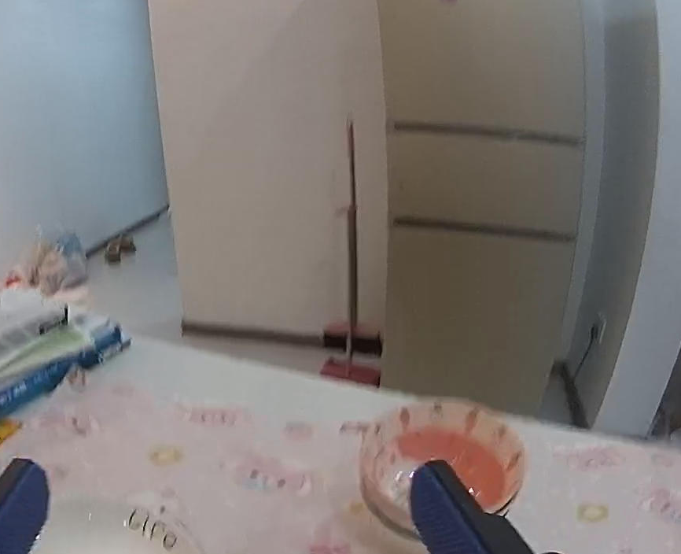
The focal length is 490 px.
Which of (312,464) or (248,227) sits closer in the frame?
(312,464)

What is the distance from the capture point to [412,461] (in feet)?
1.20

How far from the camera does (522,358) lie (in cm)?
130.9

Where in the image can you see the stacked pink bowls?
(447, 452)

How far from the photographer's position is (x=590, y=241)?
1.65 metres

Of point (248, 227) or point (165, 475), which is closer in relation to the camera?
point (165, 475)

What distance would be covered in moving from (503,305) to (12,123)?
103.91 inches

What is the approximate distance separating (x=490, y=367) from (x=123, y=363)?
106.7 cm

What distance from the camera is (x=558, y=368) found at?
184.2cm

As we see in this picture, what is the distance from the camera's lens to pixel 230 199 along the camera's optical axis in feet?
5.98

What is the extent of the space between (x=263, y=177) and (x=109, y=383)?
1345 millimetres

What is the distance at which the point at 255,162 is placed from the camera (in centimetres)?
175.6

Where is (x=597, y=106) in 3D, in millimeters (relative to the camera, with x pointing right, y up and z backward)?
(942, 610, -1475)

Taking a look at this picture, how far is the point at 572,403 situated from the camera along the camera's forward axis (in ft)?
5.43

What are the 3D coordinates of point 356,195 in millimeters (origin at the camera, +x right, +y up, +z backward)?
(55, 254, -1506)

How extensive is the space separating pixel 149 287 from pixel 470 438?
2539 millimetres

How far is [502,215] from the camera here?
118.3 centimetres

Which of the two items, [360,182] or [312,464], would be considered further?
[360,182]
